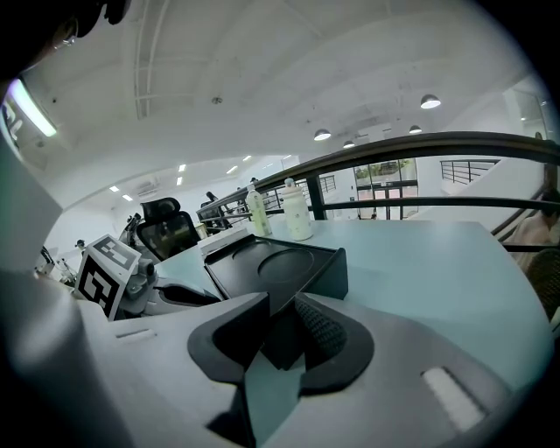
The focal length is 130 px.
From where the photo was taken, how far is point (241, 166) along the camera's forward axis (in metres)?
5.643

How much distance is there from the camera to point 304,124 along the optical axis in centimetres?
397.4

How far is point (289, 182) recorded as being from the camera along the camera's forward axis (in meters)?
0.385

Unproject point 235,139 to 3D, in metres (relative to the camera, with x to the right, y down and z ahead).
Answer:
(-1.160, -2.247, 2.967)

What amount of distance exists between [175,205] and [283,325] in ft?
4.104

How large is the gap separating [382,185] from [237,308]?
697.1 cm

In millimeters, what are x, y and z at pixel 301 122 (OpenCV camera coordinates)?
(726, -3596, 3880)

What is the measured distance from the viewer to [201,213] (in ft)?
8.474

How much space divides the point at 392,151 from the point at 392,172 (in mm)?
6586

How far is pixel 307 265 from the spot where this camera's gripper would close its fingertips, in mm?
78

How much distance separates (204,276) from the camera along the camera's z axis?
363 millimetres

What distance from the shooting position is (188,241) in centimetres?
94.4

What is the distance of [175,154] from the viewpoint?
2136 millimetres

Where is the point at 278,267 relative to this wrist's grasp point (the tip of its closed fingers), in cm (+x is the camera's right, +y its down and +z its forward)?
(0.4, 0.7, 7.9)

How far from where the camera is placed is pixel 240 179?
585.8cm

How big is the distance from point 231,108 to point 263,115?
103.0cm

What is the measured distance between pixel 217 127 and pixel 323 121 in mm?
3505

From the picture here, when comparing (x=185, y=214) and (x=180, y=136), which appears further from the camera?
(x=180, y=136)

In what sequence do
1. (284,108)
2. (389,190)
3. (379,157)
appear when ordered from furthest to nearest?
(389,190) > (284,108) > (379,157)

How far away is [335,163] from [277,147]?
13.529 feet

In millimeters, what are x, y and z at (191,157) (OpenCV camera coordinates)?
(-1967, -1503, 2390)

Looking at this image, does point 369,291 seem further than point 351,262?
No

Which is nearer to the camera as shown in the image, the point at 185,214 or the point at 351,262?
the point at 351,262

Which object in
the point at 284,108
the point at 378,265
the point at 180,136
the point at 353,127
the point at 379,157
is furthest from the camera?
the point at 353,127

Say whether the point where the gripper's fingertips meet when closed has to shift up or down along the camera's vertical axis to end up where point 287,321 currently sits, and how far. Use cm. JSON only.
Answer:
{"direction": "down", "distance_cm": 3.3}

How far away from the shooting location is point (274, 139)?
147.25 inches

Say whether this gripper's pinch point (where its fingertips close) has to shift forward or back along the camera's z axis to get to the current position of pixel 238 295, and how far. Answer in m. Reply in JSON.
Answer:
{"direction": "forward", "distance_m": 0.033}
